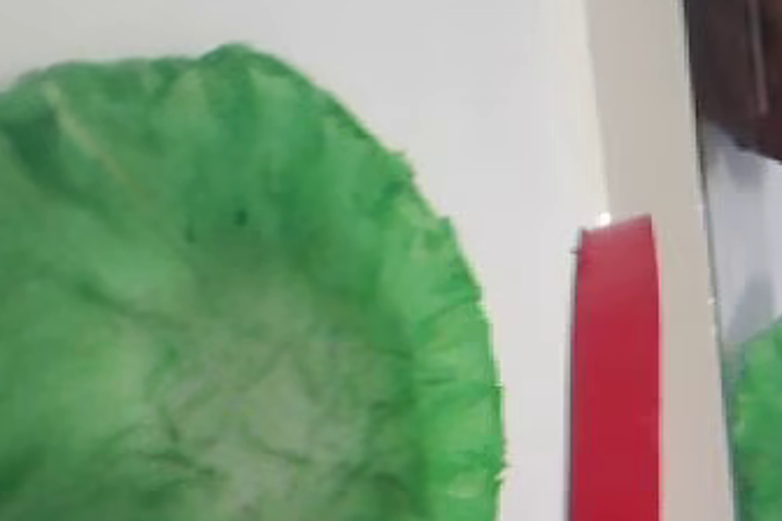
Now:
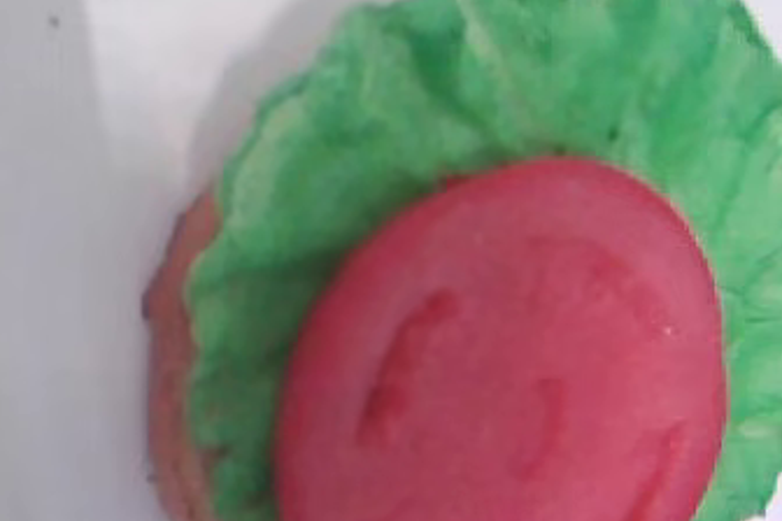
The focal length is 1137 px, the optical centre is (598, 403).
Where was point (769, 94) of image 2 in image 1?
[387, 179]
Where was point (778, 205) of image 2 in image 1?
[423, 275]
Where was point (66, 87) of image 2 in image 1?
out of view
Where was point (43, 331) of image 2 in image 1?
out of view
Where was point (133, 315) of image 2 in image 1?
out of view
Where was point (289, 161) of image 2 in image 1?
out of view
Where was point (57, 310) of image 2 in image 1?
out of view
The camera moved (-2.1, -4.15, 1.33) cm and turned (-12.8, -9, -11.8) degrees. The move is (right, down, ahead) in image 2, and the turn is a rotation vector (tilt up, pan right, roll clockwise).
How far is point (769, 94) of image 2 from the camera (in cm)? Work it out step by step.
Match in image 1: (387, 179)
Lens distortion: small
Without the rotation = (387, 179) rotated by (12.8, 9, 11.8) degrees = (639, -119)
Parallax in y = -119 - 94 = -213 px
Pixels from centre = -119 - 403 = -522 px
Depth = (focal length * move down - pixels from centre * move ahead) / parallax = (1137 * (-4.15) - (-522) * 1.33) / (-213) = (-4718.55 - (-694.26)) / (-213) = -4024.29 / (-213) = 18.9 cm
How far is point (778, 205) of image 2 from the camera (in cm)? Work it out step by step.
Match in image 1: (423, 275)
Lens distortion: small
Without the rotation = (423, 275) rotated by (12.8, 9, 11.8) degrees = (656, -6)
Parallax in y = -6 - 205 = -211 px
Pixels from centre = -6 - 403 = -409 px
Depth = (focal length * move down - pixels from centre * move ahead) / parallax = (1137 * (-4.15) - (-409) * 1.33) / (-211) = (-4718.55 - (-543.97)) / (-211) = -4174.58 / (-211) = 19.8 cm
